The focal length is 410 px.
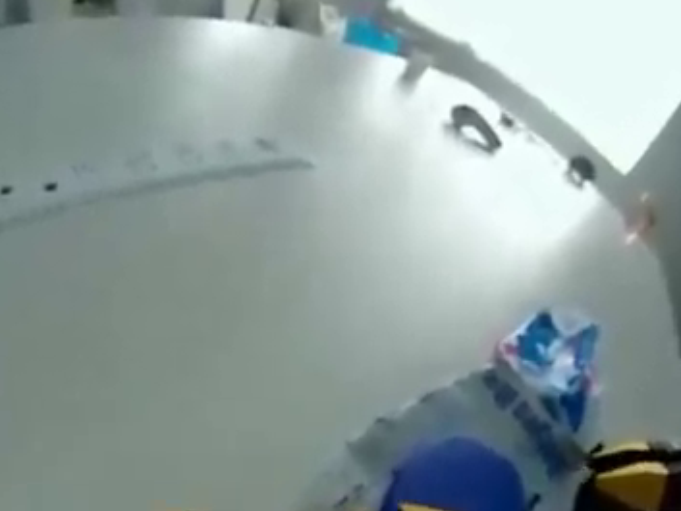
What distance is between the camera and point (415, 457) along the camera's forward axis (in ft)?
0.605

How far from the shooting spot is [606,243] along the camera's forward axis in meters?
0.829

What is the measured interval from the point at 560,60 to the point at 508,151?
60.44 inches

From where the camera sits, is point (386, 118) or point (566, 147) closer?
point (386, 118)

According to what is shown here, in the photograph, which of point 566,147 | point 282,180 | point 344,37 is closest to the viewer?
point 282,180

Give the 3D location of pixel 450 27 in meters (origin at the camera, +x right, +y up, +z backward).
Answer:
(0.715, 1.440, -2.215)

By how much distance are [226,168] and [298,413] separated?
0.704 ft

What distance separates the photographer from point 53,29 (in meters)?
0.486

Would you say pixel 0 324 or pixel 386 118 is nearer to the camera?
pixel 0 324

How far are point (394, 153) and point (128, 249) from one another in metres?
0.370

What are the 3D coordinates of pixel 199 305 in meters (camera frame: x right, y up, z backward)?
(-0.076, -0.026, -0.213)

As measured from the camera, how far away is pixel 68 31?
1.615 ft

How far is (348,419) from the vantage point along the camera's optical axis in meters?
0.200

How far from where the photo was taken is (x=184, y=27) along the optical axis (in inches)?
25.84

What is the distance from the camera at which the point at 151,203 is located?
0.843ft

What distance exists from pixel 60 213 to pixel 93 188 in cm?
3.5

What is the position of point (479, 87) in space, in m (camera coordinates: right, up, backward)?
(0.839, 1.024, -2.214)

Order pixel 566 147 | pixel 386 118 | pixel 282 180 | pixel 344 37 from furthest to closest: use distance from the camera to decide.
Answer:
pixel 566 147 → pixel 344 37 → pixel 386 118 → pixel 282 180

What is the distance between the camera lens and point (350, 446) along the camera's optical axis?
0.170 m

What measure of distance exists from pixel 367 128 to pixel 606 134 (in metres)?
1.968

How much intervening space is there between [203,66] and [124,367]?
47.0 centimetres

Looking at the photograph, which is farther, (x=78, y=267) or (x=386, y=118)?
(x=386, y=118)

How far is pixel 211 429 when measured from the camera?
164mm
